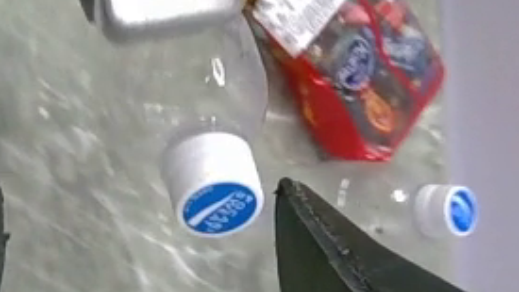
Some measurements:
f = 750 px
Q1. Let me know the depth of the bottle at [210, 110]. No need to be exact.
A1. Approximately 10 in.

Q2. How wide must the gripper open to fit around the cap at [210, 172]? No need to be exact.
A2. Approximately 1 in.

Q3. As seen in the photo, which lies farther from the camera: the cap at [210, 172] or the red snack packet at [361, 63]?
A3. The red snack packet.

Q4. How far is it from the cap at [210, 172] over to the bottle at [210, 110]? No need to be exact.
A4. Approximately 1 in.

